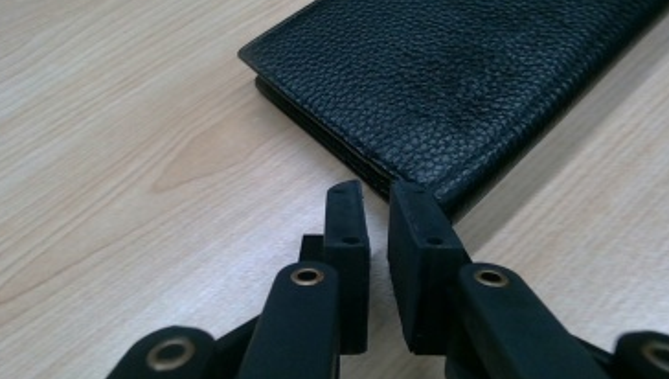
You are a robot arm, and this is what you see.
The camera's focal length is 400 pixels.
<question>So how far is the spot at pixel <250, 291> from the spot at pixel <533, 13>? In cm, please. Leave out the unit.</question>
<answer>12.8</answer>
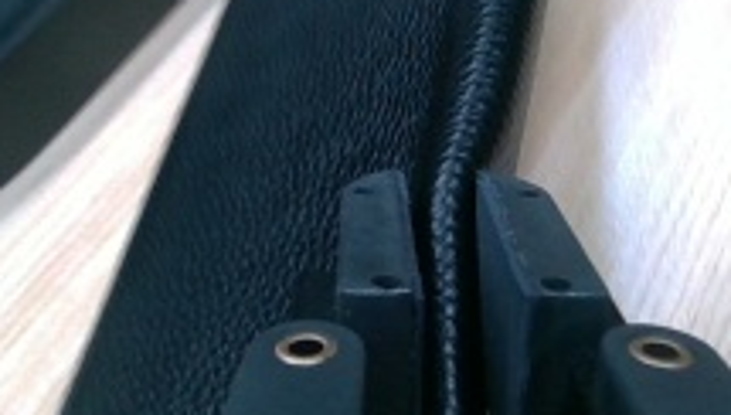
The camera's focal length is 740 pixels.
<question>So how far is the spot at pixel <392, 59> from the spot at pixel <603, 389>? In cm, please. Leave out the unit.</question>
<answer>10.2</answer>
